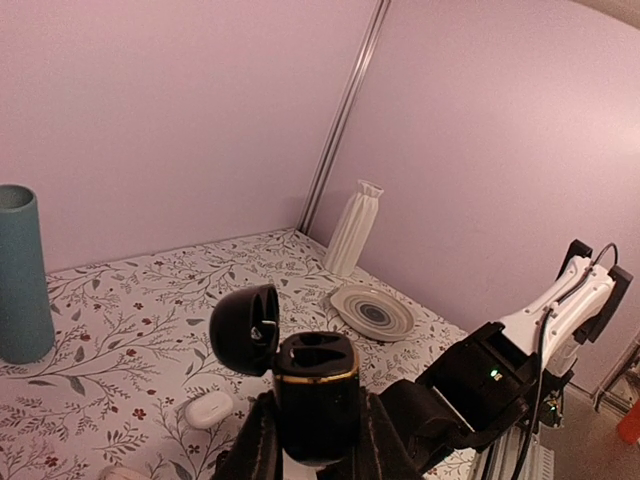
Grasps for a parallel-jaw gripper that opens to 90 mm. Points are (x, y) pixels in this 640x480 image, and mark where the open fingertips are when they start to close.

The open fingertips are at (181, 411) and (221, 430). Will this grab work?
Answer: Yes

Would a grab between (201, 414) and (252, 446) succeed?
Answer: No

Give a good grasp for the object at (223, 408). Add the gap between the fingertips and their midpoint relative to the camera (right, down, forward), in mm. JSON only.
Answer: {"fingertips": [[176, 407], [240, 411]], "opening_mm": 83, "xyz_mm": [-136, 220, 377]}

